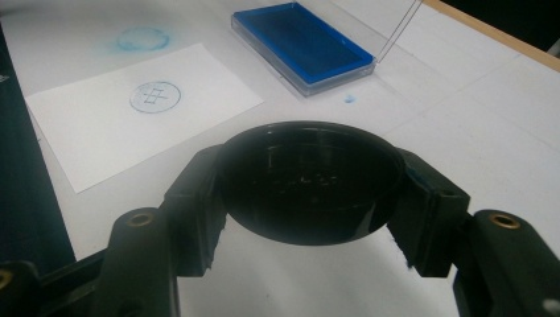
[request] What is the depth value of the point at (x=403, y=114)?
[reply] 10.1 inches
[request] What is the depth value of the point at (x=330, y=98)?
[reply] 10.1 inches
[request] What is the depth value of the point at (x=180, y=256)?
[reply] 2.9 inches
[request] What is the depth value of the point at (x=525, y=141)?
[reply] 9.9 inches
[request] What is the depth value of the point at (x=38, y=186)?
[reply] 6.8 inches
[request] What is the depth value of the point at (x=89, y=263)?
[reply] 2.5 inches
